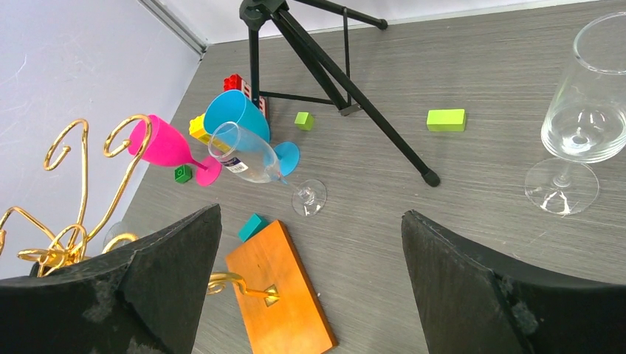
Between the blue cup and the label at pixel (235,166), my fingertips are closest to the label.
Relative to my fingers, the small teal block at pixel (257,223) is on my left.
